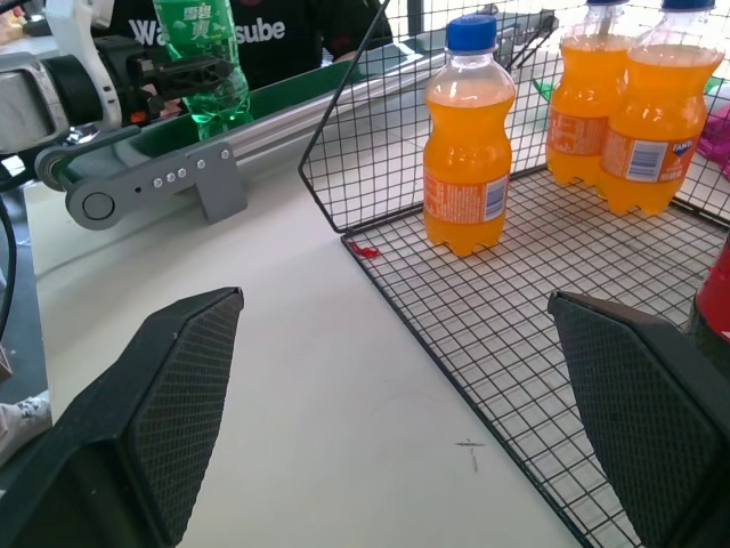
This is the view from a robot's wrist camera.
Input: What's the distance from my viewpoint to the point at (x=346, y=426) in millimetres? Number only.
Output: 247
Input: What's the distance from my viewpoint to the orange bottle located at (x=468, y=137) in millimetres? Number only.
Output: 291
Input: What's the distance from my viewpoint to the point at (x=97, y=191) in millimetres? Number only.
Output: 345
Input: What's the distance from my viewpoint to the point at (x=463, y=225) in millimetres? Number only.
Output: 328
